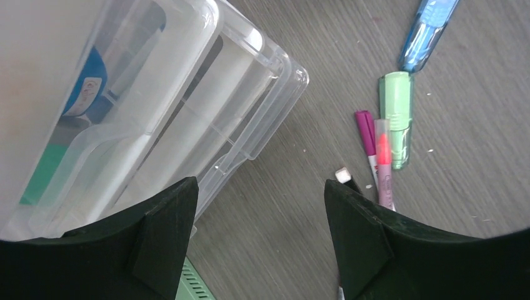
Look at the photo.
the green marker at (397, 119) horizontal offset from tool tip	Right: 11.7 cm
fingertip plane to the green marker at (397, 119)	8.6 cm
